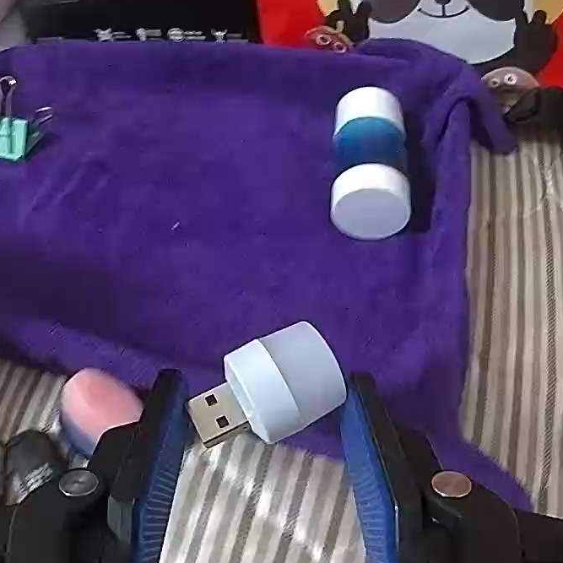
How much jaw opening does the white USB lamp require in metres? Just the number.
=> 0.022
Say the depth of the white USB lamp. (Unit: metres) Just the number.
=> 0.108
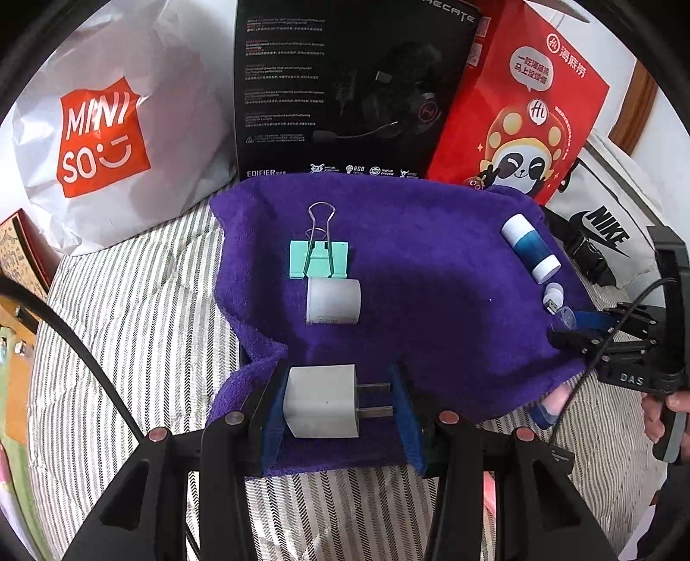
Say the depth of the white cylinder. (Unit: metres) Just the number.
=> 0.153
